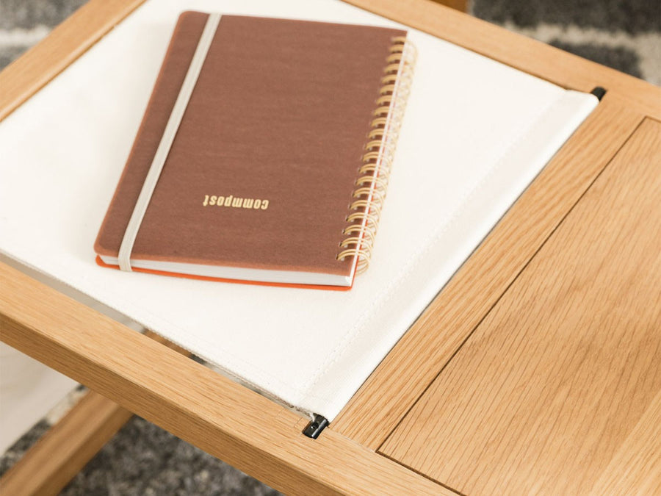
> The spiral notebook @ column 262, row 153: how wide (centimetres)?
18 centimetres
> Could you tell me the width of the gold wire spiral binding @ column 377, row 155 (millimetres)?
17 millimetres
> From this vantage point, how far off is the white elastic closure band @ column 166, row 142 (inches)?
31 inches
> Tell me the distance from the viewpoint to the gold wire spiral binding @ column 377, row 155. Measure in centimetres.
77 centimetres
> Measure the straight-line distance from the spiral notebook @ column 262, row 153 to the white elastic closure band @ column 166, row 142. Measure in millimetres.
61 millimetres
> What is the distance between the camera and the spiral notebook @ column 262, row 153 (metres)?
0.77 metres
